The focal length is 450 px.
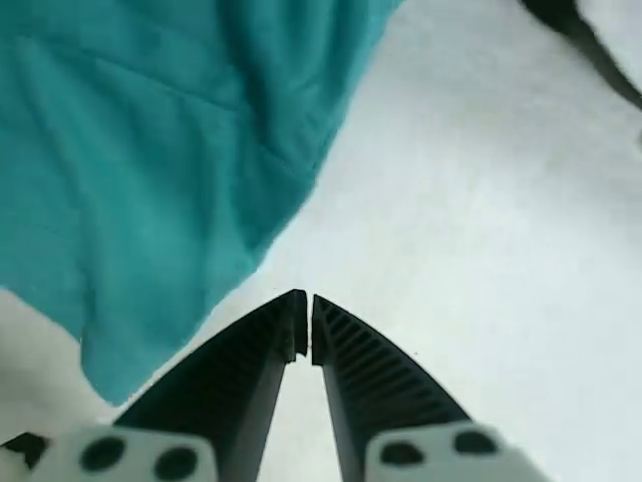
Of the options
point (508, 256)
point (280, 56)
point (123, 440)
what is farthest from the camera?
point (508, 256)

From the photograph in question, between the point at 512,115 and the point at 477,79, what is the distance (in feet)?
0.050

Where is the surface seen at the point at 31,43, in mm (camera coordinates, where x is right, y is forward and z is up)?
(-84, 127, 56)

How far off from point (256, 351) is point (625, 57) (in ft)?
0.339

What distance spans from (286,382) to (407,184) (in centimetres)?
8.8

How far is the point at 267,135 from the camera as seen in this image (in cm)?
13.7

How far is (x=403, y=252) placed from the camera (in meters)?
0.153

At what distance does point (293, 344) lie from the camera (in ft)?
0.396

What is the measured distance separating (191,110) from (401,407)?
0.330 ft

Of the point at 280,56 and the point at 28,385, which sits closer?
the point at 280,56

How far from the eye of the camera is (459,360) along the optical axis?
0.170 meters

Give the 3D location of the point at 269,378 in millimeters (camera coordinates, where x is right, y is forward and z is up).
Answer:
(-14, 105, -32)

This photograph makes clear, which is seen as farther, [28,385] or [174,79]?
[28,385]

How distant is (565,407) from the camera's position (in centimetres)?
17.8

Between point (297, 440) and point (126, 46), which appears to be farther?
point (297, 440)

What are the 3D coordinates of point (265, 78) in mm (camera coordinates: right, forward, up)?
(-19, 129, 46)

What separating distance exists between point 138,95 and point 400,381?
108 millimetres

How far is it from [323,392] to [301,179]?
8.5 cm

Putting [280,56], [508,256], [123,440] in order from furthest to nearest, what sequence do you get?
[508,256] → [280,56] → [123,440]

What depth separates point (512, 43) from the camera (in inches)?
5.07

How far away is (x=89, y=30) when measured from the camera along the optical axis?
0.414ft

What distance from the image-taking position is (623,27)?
0.091m

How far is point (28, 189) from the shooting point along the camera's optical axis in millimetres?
141
